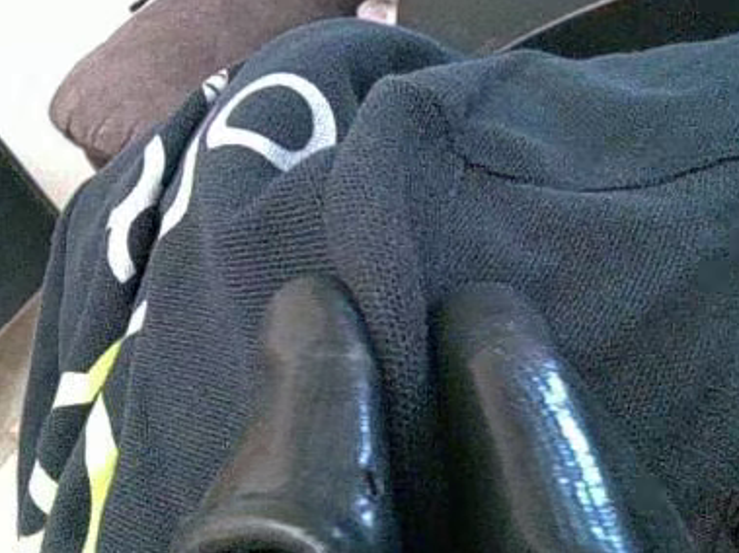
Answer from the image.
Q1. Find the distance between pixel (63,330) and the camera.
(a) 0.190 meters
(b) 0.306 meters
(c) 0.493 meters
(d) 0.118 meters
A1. (a)

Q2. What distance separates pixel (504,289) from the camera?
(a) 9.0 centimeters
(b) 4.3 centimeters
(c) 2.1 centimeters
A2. (a)

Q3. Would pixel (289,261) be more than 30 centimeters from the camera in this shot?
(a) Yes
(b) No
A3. (b)

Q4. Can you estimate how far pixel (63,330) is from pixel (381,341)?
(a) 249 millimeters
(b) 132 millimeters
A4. (b)

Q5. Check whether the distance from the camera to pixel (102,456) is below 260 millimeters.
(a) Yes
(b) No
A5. (a)

